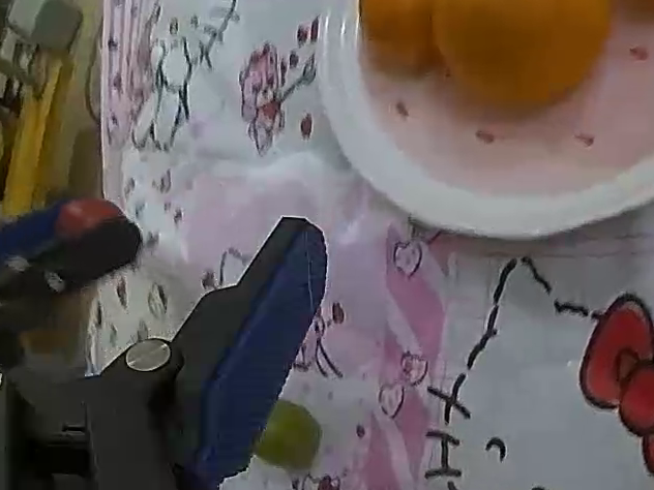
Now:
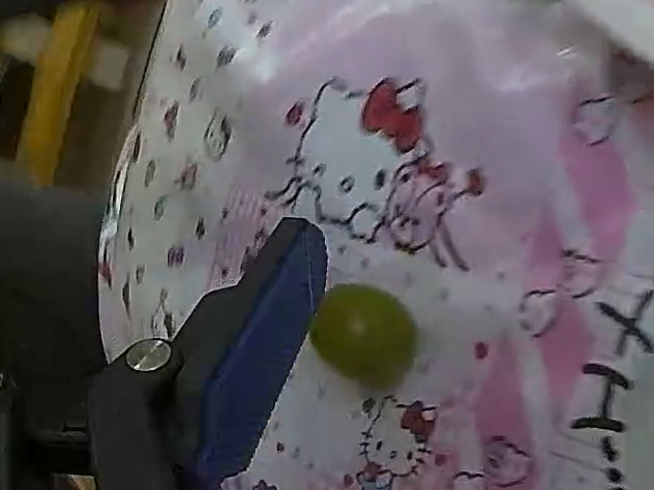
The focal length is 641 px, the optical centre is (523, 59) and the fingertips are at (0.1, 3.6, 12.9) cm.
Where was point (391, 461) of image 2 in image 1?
out of view
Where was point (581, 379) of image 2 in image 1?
[426, 443]
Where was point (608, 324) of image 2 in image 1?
[436, 401]
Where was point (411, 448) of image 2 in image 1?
out of view
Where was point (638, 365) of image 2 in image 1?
[461, 428]
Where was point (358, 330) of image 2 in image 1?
[278, 431]
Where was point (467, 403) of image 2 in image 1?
[357, 471]
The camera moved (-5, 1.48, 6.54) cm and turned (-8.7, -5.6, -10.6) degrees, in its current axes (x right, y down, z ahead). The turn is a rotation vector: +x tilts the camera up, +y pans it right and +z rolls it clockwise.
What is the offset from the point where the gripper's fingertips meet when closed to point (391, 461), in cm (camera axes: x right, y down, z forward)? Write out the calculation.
In image 1: out of view, so can't triangulate
Depth by eye: about 15.4 cm
Right of the camera: about -3.8 cm
Down from the camera: about 11.5 cm
From the fingertips = (right, down, depth) - fingertips = (-3.8, 11.5, 15.4) - (0.1, 3.6, 12.9) = (-3.9, 7.9, 2.5) cm
Between the fingers? no
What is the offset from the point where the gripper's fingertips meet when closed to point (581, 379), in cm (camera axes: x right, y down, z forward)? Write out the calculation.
In image 1: (426, 443)
Lens distortion: too large to triangulate
Depth by eye: about 14.9 cm
Right of the camera: about 1.5 cm
Down from the camera: about 8.2 cm
From the fingertips = (right, down, depth) - fingertips = (1.5, 8.2, 14.9) - (0.1, 3.6, 12.9) = (1.4, 4.6, 2.0) cm
Between the fingers? no
